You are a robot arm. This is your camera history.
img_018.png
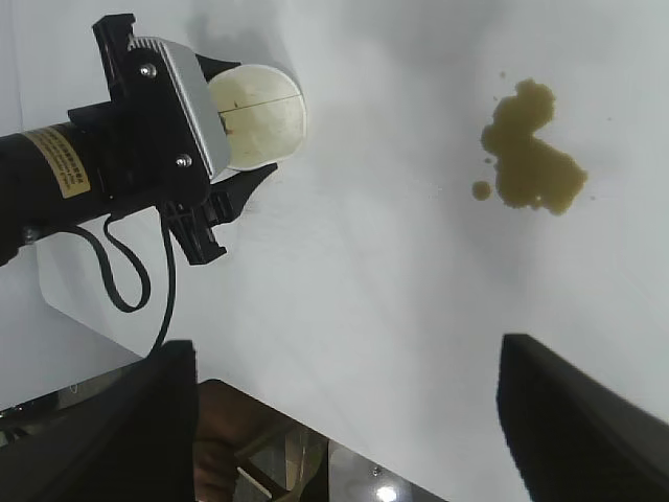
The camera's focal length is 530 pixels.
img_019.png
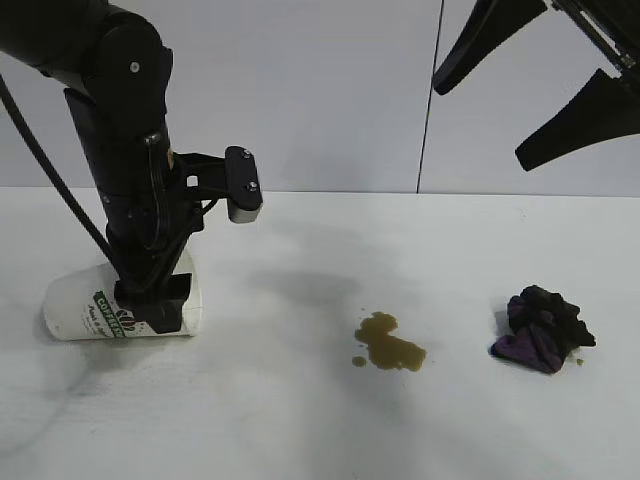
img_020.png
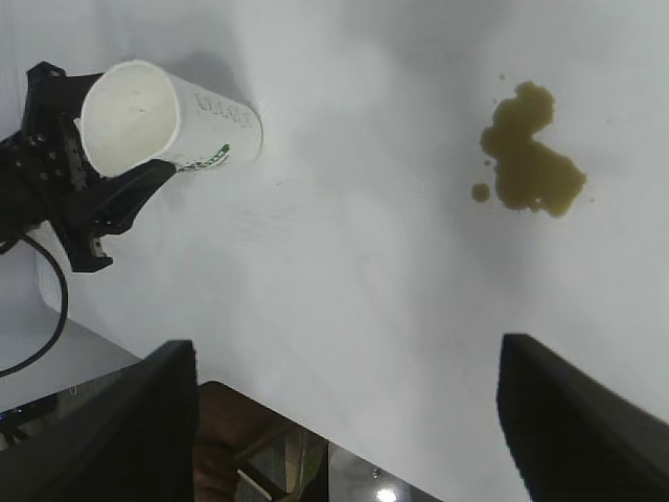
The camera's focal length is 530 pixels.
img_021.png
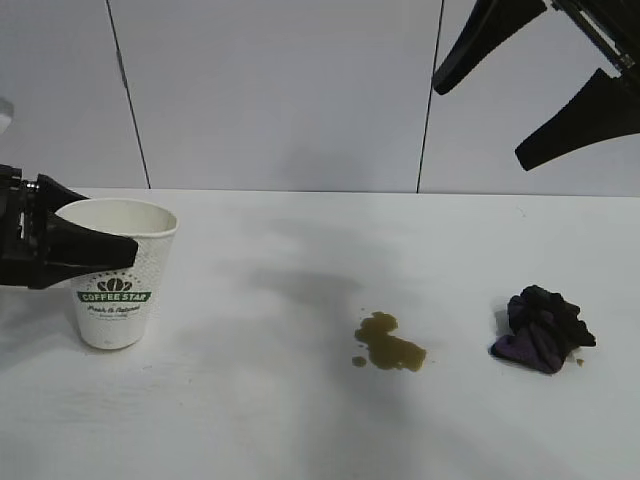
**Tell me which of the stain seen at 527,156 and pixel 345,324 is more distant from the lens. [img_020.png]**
pixel 345,324

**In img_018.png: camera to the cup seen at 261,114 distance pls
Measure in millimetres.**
about 379 millimetres

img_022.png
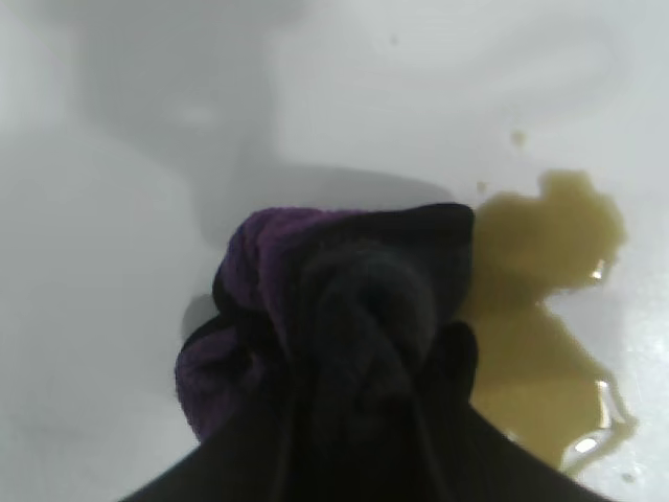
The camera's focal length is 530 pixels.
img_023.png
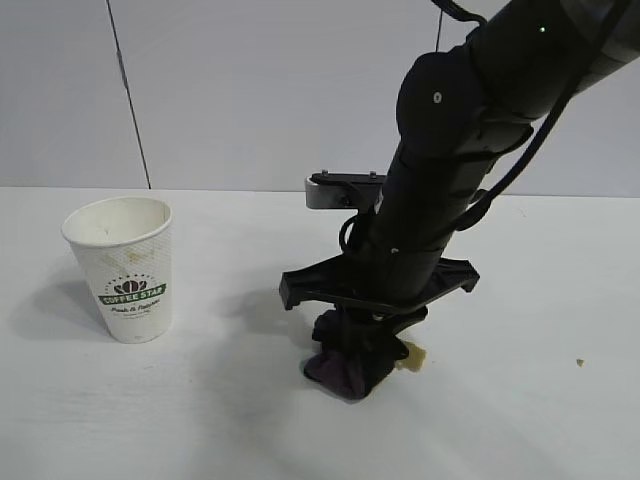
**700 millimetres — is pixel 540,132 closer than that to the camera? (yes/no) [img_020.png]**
yes

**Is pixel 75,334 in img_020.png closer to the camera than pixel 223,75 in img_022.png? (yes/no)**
no

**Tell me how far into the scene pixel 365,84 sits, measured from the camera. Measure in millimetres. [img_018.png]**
about 359 millimetres

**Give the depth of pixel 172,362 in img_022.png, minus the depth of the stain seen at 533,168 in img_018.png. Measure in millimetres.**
-164 millimetres

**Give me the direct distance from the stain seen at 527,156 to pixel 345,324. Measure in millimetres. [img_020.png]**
about 180 millimetres

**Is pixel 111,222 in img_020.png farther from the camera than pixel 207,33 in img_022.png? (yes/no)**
yes

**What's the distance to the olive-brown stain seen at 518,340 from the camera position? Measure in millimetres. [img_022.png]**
about 127 millimetres

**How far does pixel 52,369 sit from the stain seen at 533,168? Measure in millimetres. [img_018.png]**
about 756 millimetres

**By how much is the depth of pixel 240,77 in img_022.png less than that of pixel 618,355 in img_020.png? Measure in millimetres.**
166 millimetres

